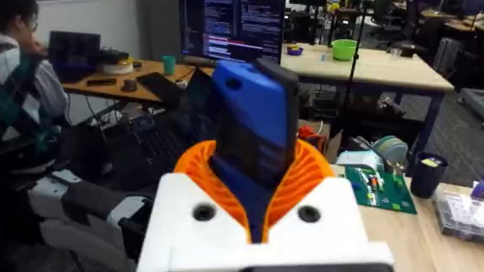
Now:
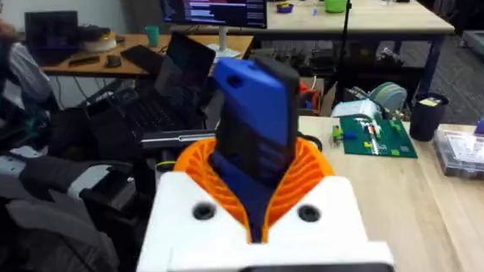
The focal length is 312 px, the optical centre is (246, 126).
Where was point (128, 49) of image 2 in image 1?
[144, 75]
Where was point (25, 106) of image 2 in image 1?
[40, 119]
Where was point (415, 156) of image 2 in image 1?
[415, 212]
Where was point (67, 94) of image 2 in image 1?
[78, 111]
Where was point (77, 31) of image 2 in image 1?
[98, 53]
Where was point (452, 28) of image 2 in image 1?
[452, 87]
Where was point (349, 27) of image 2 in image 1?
[355, 76]
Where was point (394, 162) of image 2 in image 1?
[395, 216]
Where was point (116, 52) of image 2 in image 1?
[132, 77]
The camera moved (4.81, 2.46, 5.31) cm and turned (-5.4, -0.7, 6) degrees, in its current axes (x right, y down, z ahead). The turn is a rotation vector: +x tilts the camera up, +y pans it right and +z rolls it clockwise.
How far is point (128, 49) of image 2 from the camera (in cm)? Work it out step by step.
Same point in image 1: (144, 75)
Lens distortion: small
Corrected for the turn = (144, 75) rotated by (5.4, 0.7, -6) degrees = (140, 56)
Parallax in x = 140 - 128 = 12 px
Pixels from centre = 140 - 246 = -106 px
Depth = (focal length * move right - pixels from centre * move ahead) / parallax = (312 * 4.81 - (-106) * 5.31) / 12 = (1500.72 - (-562.86)) / 12 = 2063.58 / 12 = 172.0 cm
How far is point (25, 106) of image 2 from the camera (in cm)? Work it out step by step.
Same point in image 1: (40, 119)
Lens distortion: small
Corrected for the turn = (40, 119) rotated by (5.4, 0.7, -6) degrees = (44, 111)
Parallax in x = 44 - 25 = 19 px
Pixels from centre = 44 - 246 = -202 px
Depth = (focal length * move right - pixels from centre * move ahead) / parallax = (312 * 4.81 - (-202) * 5.31) / 19 = (1500.72 - (-1072.62)) / 19 = 2573.34 / 19 = 135.4 cm
